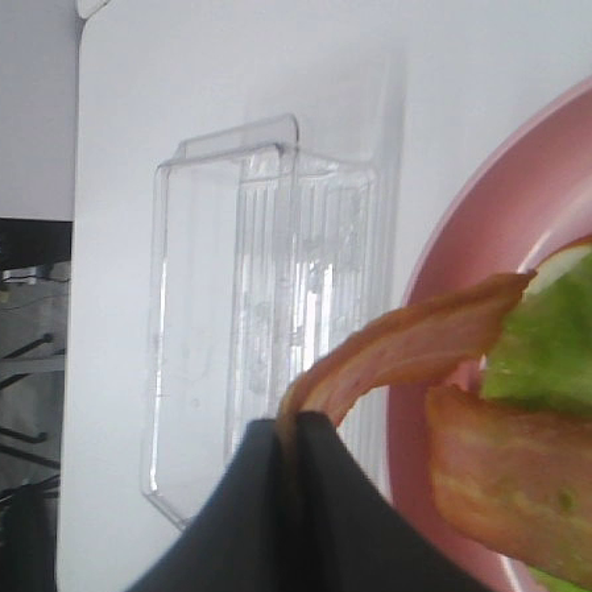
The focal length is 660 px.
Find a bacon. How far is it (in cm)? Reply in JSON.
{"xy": [587, 500], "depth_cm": 16.9}
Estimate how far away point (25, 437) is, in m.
3.27
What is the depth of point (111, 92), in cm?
57.7
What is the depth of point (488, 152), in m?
0.23
